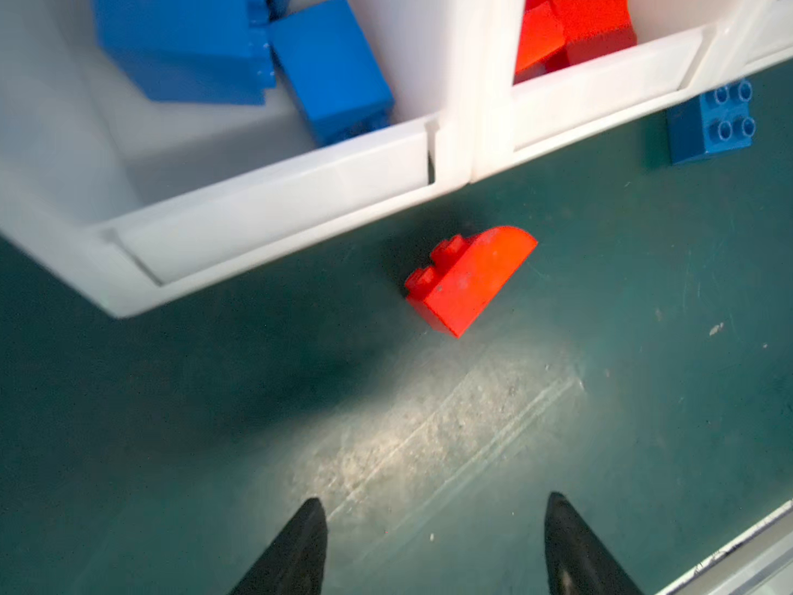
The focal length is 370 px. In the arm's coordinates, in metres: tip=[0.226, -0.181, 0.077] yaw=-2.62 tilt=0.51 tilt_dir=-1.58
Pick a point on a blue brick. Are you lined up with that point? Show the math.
Blue brick: at (710, 123)
Going straight down, the gripper lands at: (388, 406)
Error right in the picture ≈ 0.159 m
Error up in the picture ≈ 0.124 m
Picture right, in the arm's axes = (cos(yaw), sin(yaw)) = (cos(-2.62), sin(-2.62)) = (-0.867, -0.498)
Picture up, in the arm's axes = (-sin(yaw), cos(yaw)) = (0.498, -0.867)
Move = error right * picture right + error up * picture up = 0.159 * (-0.867, -0.498) + 0.124 * (0.498, -0.867) = (-0.076, -0.187) m
Target = tip + move = (0.226, -0.181) + (-0.076, -0.187) = (0.150, -0.368) m
Length of the move = sqrt((-0.076)^2 + (-0.187)^2) = 0.202 m
Lined up (within 0.02 m)? 0.202 >= 0.02, so no
